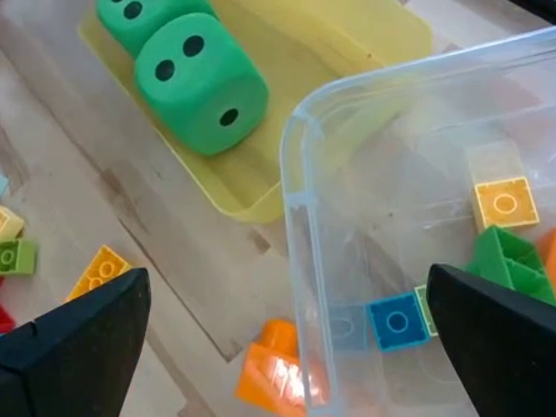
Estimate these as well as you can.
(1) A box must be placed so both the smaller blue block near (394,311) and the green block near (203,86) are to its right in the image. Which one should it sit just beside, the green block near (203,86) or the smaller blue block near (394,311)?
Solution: The green block
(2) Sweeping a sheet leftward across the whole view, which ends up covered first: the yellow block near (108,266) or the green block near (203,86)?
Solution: The green block
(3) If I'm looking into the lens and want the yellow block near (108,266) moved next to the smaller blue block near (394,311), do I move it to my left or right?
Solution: Left
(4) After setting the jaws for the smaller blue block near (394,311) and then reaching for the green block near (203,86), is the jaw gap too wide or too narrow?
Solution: Too narrow
